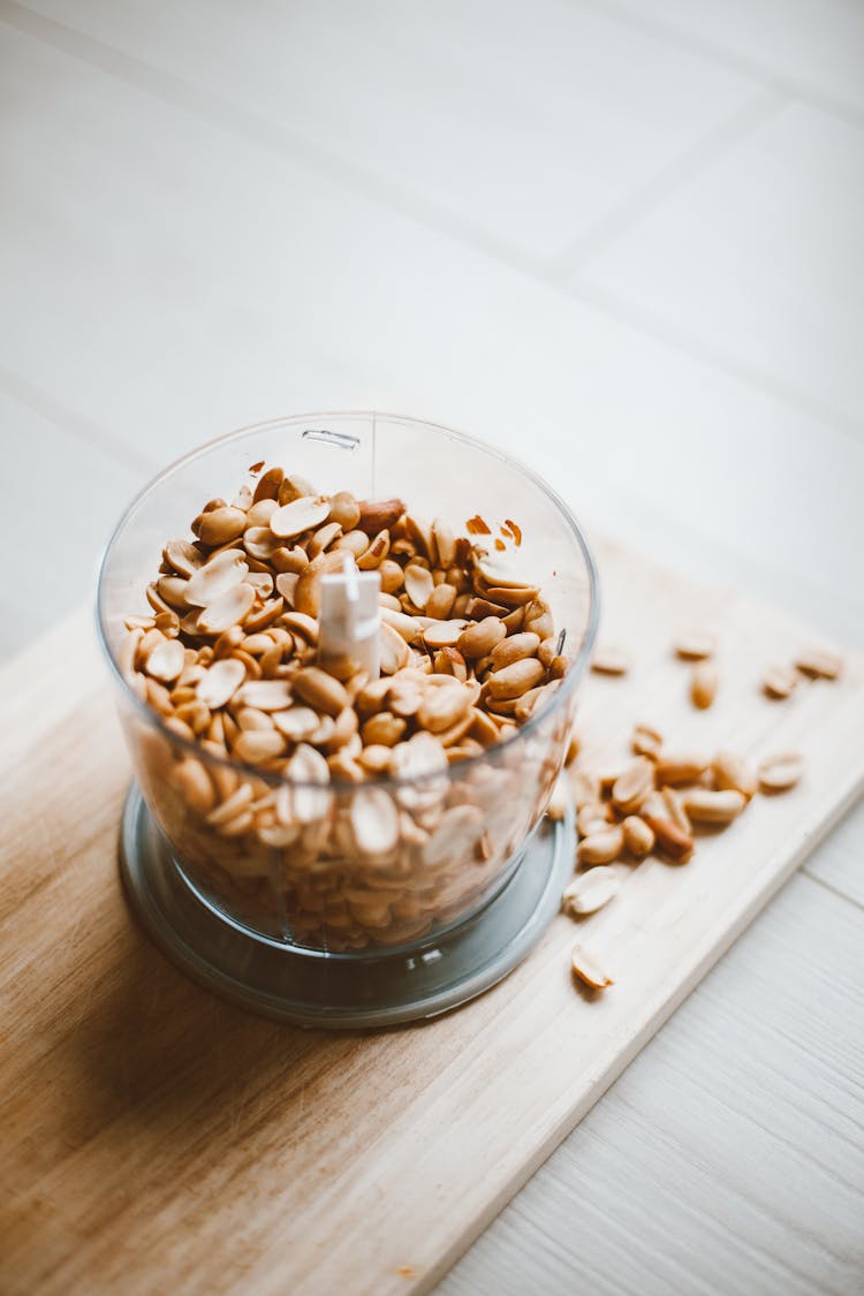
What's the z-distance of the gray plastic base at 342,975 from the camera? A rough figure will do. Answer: Estimated at 49 centimetres.
